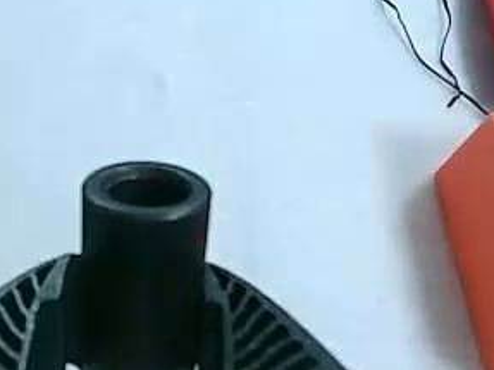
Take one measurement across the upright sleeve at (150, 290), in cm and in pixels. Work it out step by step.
Physical size: about 2.0 cm
Edge pixels: (83, 289), (205, 292)
Apparent size = sqrt((205 - 83)^2 + (292 - 289)^2) = 122 px
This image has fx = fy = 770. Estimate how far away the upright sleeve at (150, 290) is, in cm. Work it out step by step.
Depth = focal length * physical size / apparent size = 770 * 2.0 / 122 = 12.6 cm
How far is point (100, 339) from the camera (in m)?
0.13
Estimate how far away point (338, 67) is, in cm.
39.2
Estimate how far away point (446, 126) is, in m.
0.38
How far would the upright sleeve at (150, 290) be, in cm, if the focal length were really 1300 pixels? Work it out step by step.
Depth = focal length * physical size / apparent size = 1300 * 2.0 / 122 = 21.3 cm
